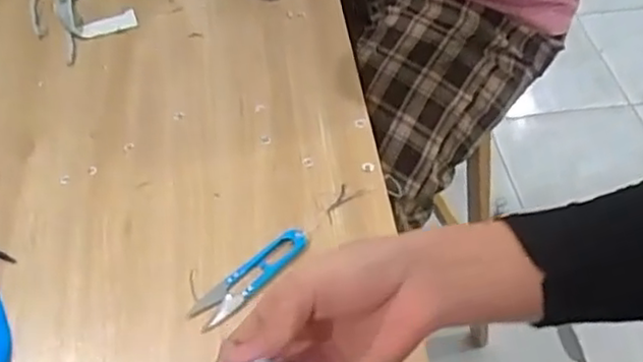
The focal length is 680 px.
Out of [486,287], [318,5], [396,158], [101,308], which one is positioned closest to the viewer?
[486,287]

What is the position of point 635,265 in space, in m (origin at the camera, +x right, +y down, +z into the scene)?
(0.199, 0.054, 0.435)

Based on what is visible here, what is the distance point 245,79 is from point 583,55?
150.5 centimetres

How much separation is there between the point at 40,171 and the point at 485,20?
0.514 metres

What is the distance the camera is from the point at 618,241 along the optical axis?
1.444 ft

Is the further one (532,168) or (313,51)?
(532,168)

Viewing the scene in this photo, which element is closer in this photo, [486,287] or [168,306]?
[486,287]

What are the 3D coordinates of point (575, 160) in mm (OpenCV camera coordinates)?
(669, -56, 1800)

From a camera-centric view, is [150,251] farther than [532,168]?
No

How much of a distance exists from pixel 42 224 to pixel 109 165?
0.087 metres

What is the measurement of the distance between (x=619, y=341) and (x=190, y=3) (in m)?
0.636

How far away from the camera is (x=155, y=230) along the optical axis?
2.046ft

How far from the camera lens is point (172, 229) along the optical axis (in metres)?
0.623

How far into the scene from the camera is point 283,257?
1.969 ft

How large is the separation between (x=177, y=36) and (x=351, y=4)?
296mm

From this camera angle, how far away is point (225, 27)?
2.723 ft

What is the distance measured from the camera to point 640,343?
485 mm

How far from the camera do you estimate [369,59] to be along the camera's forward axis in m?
0.794

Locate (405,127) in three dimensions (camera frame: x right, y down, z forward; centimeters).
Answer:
(9.2, -5.9, 74.4)

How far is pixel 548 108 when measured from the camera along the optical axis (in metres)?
1.892

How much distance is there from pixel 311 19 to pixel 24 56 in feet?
1.147

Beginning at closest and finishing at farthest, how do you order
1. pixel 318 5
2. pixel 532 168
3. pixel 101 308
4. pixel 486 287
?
pixel 486 287 → pixel 101 308 → pixel 318 5 → pixel 532 168

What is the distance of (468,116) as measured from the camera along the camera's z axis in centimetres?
77.0
